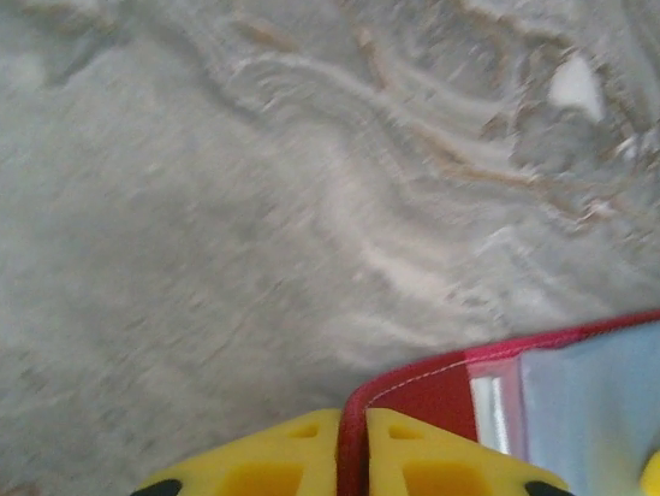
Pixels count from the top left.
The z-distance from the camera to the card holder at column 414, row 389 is 4.6in.
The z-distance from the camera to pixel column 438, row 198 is 4.8in.
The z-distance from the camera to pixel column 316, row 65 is 4.3in.
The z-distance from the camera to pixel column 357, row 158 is 4.4in.
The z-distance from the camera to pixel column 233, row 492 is 2.7in.
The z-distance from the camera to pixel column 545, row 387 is 5.1in.
